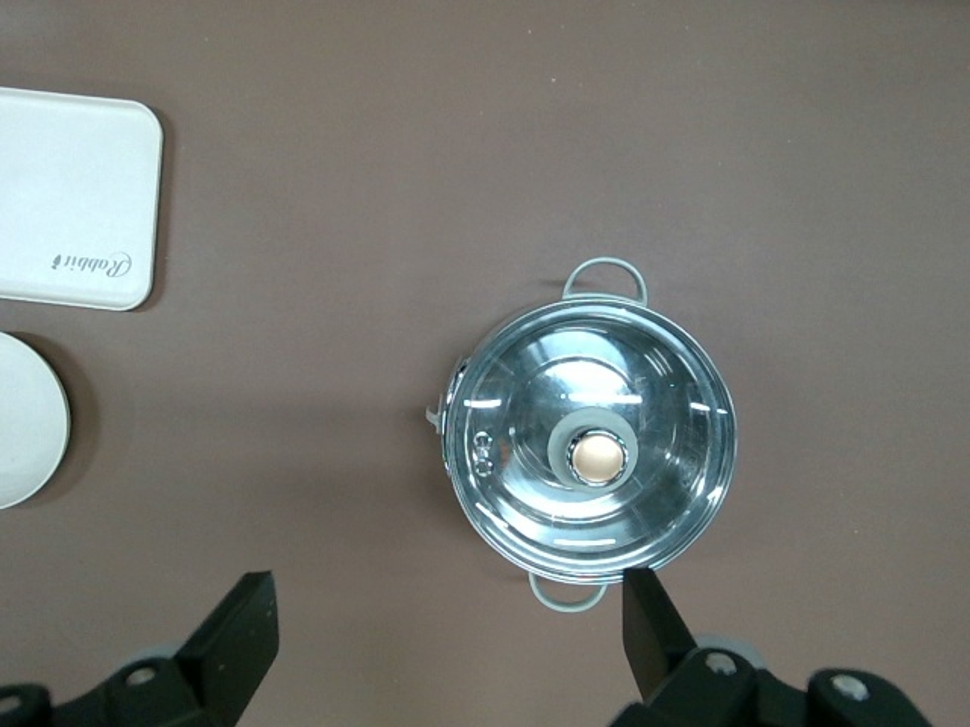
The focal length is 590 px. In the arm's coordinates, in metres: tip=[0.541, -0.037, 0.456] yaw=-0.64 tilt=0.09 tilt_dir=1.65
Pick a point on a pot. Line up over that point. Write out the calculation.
Pot: pixel (584, 423)
Spot straight below the gripper: (499, 409)
Offset right in the picture: about 0.069 m
Offset up in the picture: about 0.001 m
Picture right, in the arm's axes = (cos(yaw), sin(yaw)) = (cos(-0.64), sin(-0.64)) = (0.802, -0.597)
Picture up, in the arm's axes = (-sin(yaw), cos(yaw)) = (0.597, 0.802)
Move = offset right * picture right + offset up * picture up = 0.069 * (0.802, -0.597) + 0.001 * (0.597, 0.802) = (0.056, -0.040) m
New position = tip + move = (0.541, -0.037) + (0.056, -0.040) = (0.597, -0.077) m
Distance to move = sqrt(0.056^2 + (-0.040)^2) = 0.069 m
Lined up to begin with (within 0.02 m)? 0.069 >= 0.02, so no
